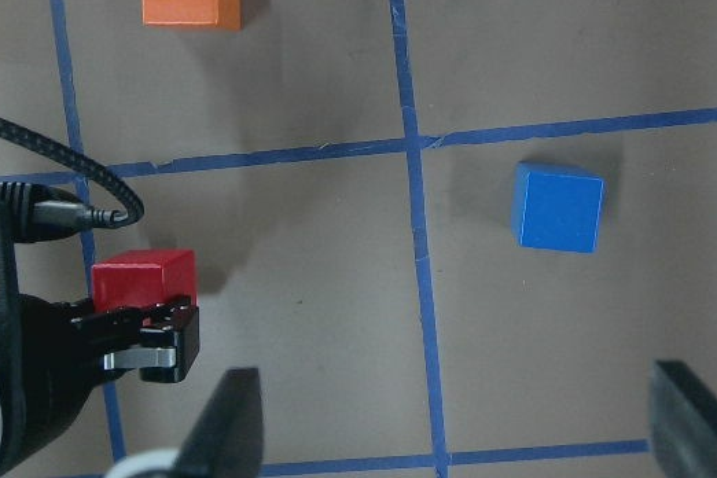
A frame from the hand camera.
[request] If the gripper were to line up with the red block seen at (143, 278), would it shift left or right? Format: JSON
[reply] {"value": "left"}
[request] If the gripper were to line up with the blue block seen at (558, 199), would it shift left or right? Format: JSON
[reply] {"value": "right"}
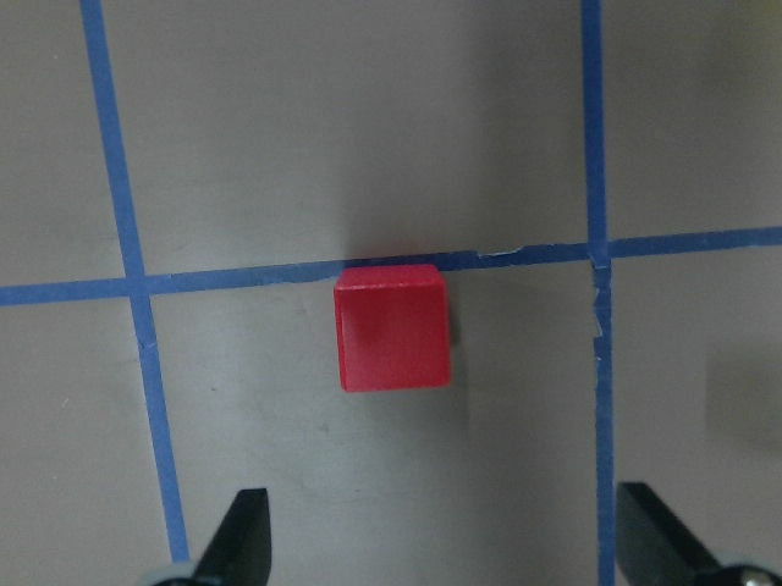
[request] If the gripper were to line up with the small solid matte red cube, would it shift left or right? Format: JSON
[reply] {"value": "left"}
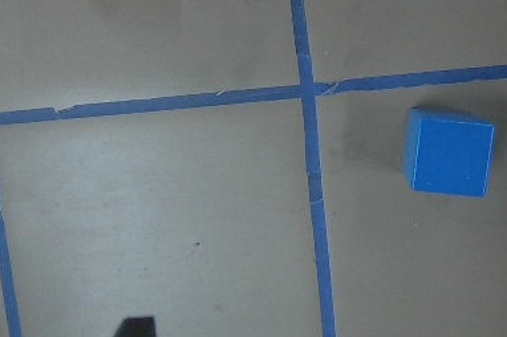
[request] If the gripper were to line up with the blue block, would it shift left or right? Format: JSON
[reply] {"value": "right"}
